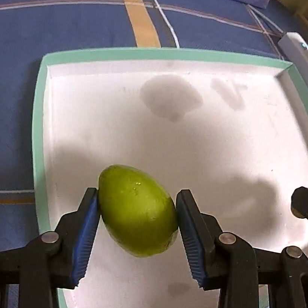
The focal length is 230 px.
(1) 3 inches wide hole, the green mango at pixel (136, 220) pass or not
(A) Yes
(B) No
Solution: (A) Yes
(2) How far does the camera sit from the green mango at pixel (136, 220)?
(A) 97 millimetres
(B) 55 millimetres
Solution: (A) 97 millimetres
